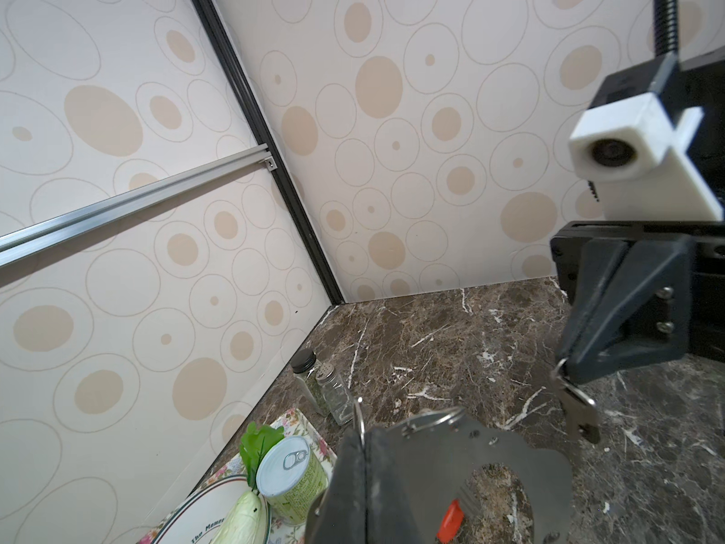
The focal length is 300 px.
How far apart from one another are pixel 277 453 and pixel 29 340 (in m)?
0.36

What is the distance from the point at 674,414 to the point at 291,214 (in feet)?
2.61

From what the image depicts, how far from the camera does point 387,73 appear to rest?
614mm

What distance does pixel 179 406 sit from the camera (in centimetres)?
54.4

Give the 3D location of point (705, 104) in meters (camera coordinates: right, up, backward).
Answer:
(0.202, 0.092, -0.179)

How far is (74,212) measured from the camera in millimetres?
431

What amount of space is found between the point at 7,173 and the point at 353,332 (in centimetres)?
60.3

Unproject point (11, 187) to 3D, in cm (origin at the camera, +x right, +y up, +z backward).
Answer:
(-46.5, 10.5, -40.3)

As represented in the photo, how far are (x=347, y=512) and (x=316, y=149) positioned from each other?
773mm

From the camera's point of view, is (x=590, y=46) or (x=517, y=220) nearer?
(x=590, y=46)

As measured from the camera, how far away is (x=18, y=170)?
0.41 metres

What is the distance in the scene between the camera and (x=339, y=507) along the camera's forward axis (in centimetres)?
6.4

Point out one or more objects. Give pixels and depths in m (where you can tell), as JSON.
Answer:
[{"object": "clear glass shaker", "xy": [338, 400]}, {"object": "small key", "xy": [581, 417], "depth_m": 0.159}, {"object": "black-lidded spice jar", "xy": [306, 376], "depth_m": 0.494}]

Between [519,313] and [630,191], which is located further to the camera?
[519,313]

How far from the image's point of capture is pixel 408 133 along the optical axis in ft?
2.13

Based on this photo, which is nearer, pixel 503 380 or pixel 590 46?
pixel 503 380

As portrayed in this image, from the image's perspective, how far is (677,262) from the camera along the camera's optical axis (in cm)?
15.4

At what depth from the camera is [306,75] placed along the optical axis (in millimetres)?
679
